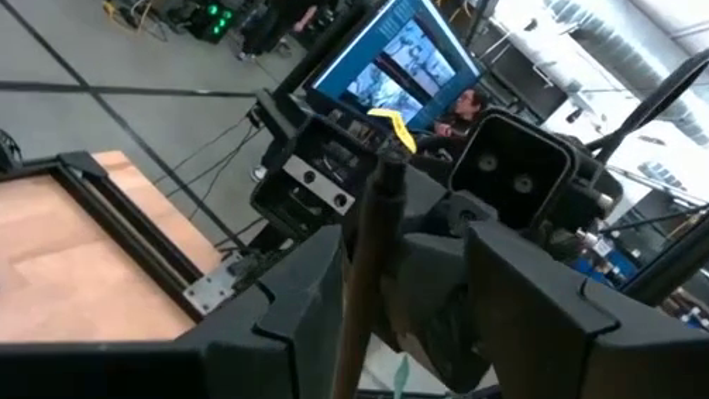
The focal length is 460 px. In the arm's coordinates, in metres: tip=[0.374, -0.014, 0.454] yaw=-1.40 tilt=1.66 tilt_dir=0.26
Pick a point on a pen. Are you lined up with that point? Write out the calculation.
Pen: at (370, 251)
Spot straight below the gripper: (390, 248)
Gap right in the image ≈ -0.003 m
Gap up in the image ≈ 0.002 m
Image right, in the arm's axes = (cos(yaw), sin(yaw)) = (cos(-1.40), sin(-1.40)) = (0.170, -0.985)
Image up, in the arm's axes = (-sin(yaw), cos(yaw)) = (0.985, 0.170)
Move = gap right × image right + gap up × image up = -0.003 × (0.170, -0.985) + 0.002 × (0.985, 0.170) = (0.001, 0.003) m
Target = tip + move = (0.374, -0.014) + (0.001, 0.003) = (0.375, -0.011) m
Length of the move = √(0.001² + 0.003²) = 0.003 m
Lined up (within 0.02 m)? 0.003 < 0.02, so yes
